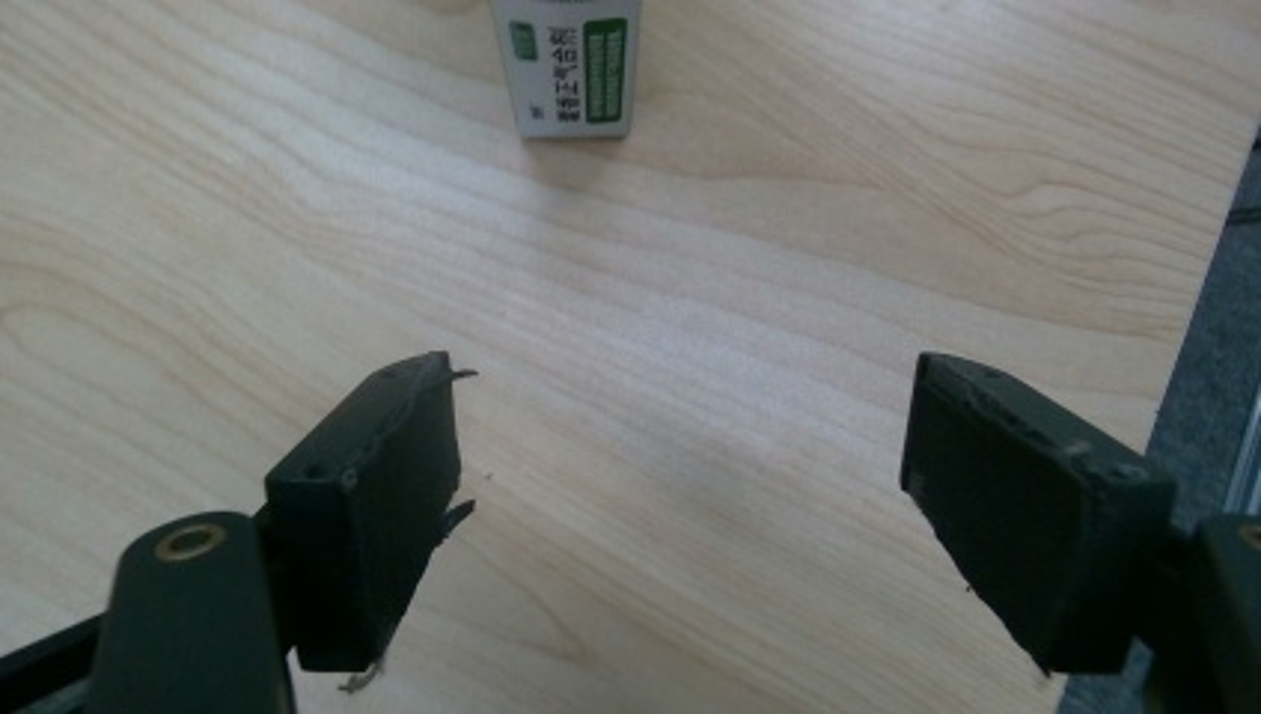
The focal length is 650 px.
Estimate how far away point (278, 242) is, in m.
0.154
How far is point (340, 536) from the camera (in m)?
0.066
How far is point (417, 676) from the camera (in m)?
0.138
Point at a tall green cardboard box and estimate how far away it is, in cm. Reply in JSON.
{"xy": [566, 37], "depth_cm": 12.5}
